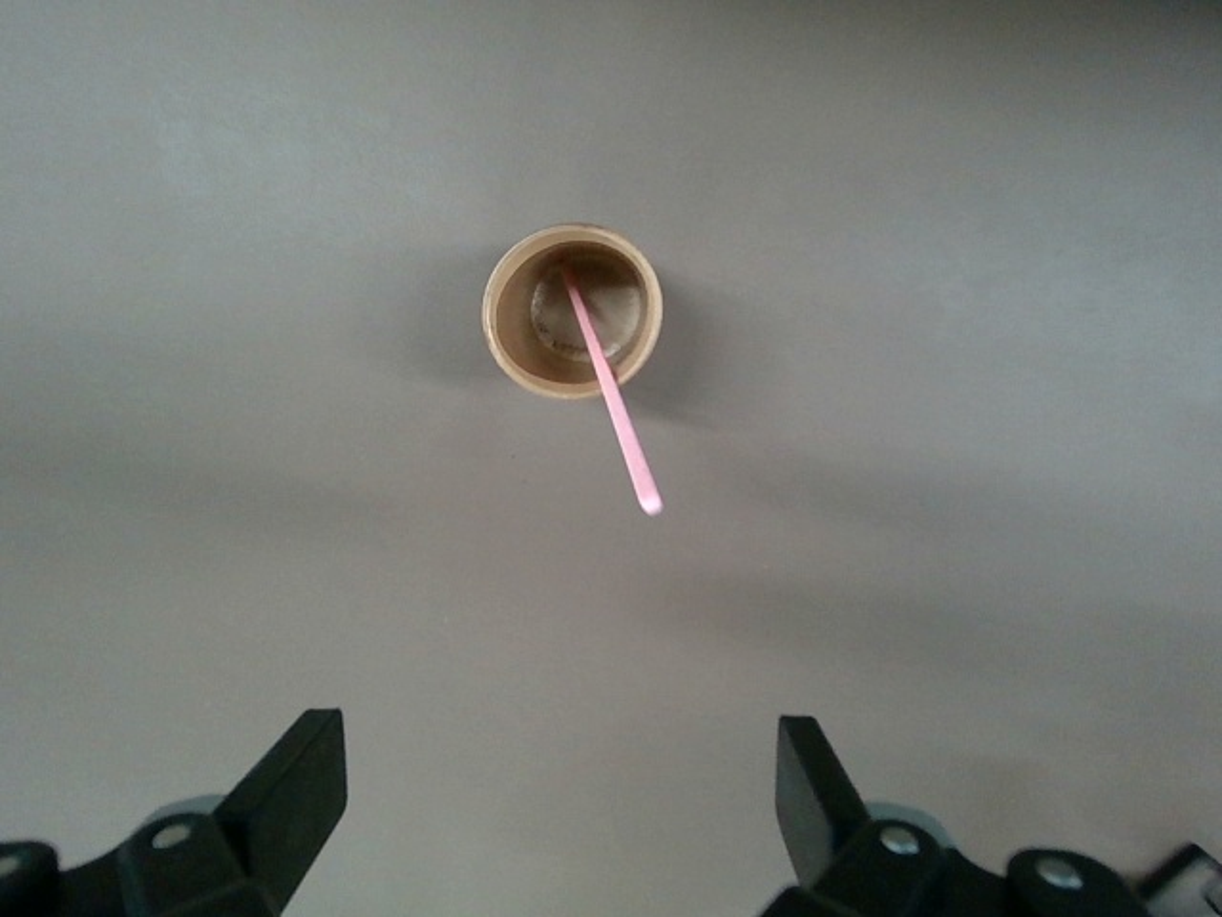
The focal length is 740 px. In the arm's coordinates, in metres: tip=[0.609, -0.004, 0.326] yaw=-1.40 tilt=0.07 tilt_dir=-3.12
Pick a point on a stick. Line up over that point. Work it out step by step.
Stick: at (610, 388)
Going straight down, the gripper lands at: (599, 458)
Offset right in the picture ≈ 0.008 m
Offset up in the picture ≈ 0.059 m
Picture right, in the arm's axes = (cos(yaw), sin(yaw)) = (cos(-1.40), sin(-1.40)) = (0.170, -0.985)
Picture up, in the arm's axes = (-sin(yaw), cos(yaw)) = (0.985, 0.170)
Move = offset right × picture right + offset up × picture up = 0.008 × (0.170, -0.985) + 0.059 × (0.985, 0.170) = (0.059, 0.002) m
New position = tip + move = (0.609, -0.004) + (0.059, 0.002) = (0.668, -0.002) m
Length of the move = √(0.059² + 0.002²) = 0.059 m
Lined up already (within 0.02 m)? 0.059 ≥ 0.02, so no
